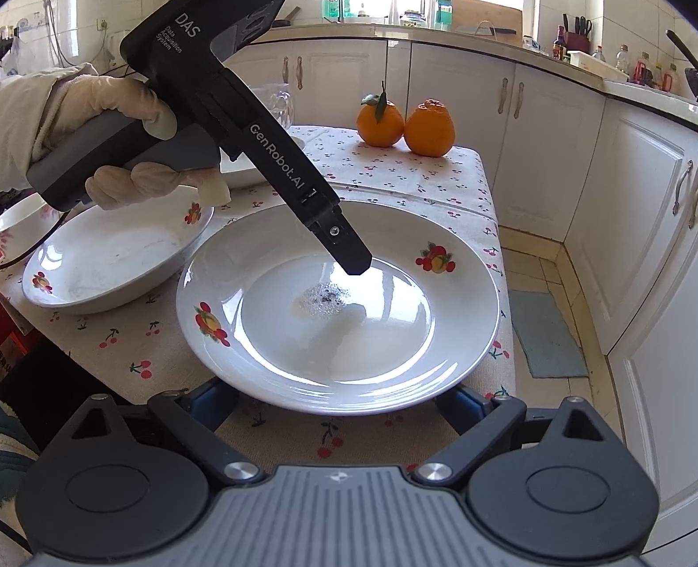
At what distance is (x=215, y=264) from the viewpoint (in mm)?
176

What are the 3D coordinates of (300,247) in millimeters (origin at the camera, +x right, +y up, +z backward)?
(-31, 23, -211)

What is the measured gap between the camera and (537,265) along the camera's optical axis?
1.243 metres

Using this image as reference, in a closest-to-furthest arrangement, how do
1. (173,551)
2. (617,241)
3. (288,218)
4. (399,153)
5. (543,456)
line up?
(173,551)
(543,456)
(288,218)
(399,153)
(617,241)

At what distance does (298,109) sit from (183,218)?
3.815 feet

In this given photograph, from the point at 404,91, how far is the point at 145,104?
118.5 centimetres

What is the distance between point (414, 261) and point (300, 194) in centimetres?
9.3

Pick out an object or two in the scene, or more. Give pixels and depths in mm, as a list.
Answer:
- shallow bowl [111, 257]: 234 mm
- large white plate [336, 306]: 179 mm

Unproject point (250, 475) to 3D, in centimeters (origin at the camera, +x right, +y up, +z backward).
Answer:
(-1.9, -3.7, -5.3)

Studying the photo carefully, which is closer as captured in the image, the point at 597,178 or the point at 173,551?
the point at 173,551

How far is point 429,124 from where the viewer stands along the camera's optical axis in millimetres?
449

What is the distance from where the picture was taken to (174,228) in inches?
10.53

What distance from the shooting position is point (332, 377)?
0.483ft

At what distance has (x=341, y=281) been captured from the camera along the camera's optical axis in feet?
0.633

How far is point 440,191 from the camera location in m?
0.379

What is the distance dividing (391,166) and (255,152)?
1.126 feet

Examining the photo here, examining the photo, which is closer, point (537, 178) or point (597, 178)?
point (597, 178)

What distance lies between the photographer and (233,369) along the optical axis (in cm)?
12.4
